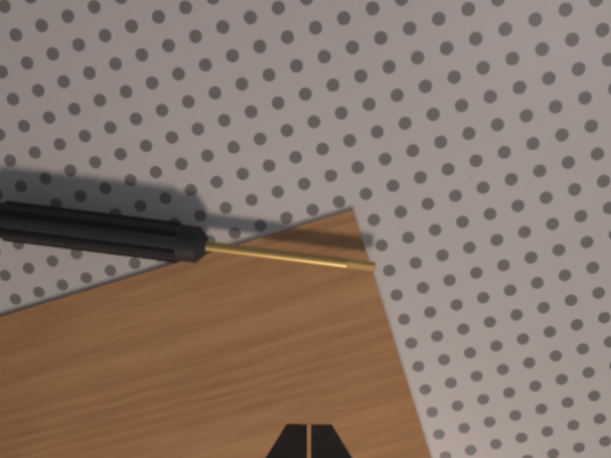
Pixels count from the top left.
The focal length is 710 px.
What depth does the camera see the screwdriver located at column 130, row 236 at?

It's roughly 242 mm from the lens.

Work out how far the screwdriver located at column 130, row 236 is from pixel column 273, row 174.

About 54 mm apart.

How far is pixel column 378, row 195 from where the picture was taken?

About 248 mm.

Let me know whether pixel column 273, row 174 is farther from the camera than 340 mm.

Nope.

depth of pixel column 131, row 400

271 mm, roughly.

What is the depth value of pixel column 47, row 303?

263 mm, roughly.

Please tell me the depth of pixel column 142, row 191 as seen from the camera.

Roughly 252 mm from the viewpoint.

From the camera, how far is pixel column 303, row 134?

Somewhere near 244 mm.

